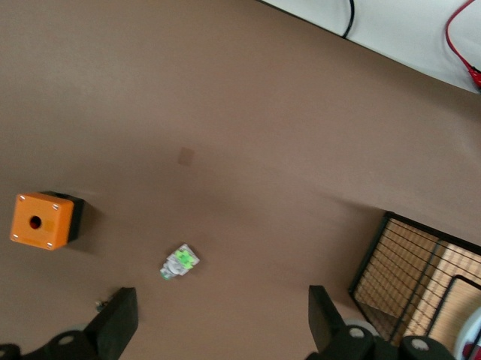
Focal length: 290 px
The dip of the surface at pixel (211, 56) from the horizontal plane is 0°.
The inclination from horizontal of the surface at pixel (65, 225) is 89°.
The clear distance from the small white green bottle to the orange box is 160mm.
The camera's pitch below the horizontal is 85°.
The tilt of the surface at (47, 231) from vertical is 90°.
